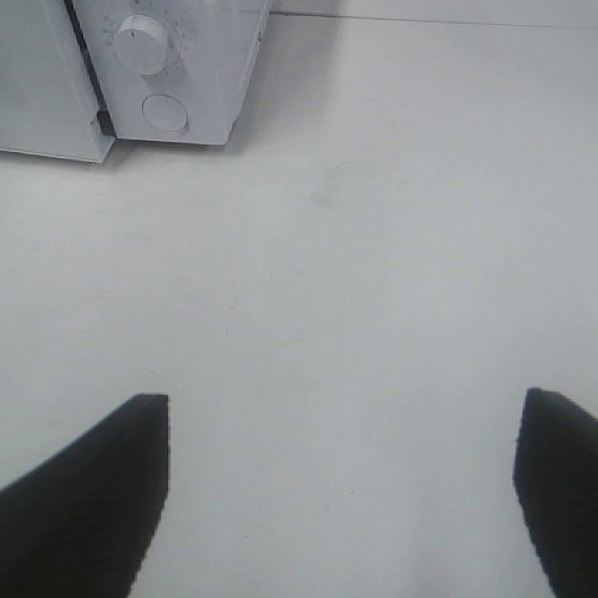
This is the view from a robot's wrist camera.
Measured only along the gripper's pointing direction, how far away from the fingertips is the microwave seen at (x=182, y=49) (cm)? Reply in plain English. Answer: Approx. 37.7 cm.
Should the TCP slide left or right to align with the microwave seen at (x=182, y=49)? Reply in plain English. Answer: Pretty sure it's left.
